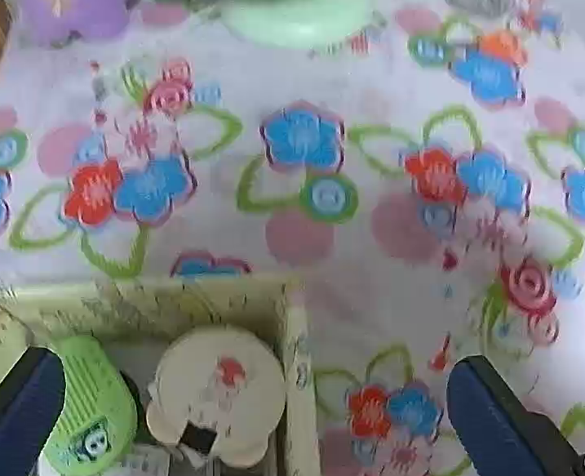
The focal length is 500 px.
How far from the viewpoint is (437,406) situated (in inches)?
13.21

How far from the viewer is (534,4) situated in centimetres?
56.2

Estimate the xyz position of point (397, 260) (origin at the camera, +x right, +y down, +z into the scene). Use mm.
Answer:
(83, 18, 388)

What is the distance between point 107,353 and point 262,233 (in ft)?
0.504

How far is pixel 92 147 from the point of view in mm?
434

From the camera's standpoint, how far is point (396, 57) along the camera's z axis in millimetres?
497

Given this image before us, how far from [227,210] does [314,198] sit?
72 mm

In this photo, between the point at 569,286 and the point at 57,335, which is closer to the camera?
the point at 57,335

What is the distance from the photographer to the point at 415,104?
1.528 ft

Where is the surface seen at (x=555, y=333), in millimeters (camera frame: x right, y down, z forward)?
(212, 78, 360)

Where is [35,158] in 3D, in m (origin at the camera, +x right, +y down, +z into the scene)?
(-0.244, -0.074, 0.428)

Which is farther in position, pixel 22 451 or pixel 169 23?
pixel 169 23

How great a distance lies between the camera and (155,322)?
29.6 cm

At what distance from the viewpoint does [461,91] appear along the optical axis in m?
0.476

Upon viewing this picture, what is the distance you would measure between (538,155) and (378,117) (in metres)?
0.163

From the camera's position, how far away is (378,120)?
45.4 cm

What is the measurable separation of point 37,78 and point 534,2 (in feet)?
2.070

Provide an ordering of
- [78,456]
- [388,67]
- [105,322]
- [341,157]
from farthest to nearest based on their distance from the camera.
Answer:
[388,67] → [341,157] → [105,322] → [78,456]

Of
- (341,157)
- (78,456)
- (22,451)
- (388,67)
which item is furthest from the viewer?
(388,67)

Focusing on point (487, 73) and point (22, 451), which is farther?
point (487, 73)

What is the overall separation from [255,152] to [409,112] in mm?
154

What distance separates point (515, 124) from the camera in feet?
1.504

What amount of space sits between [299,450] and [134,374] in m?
0.124
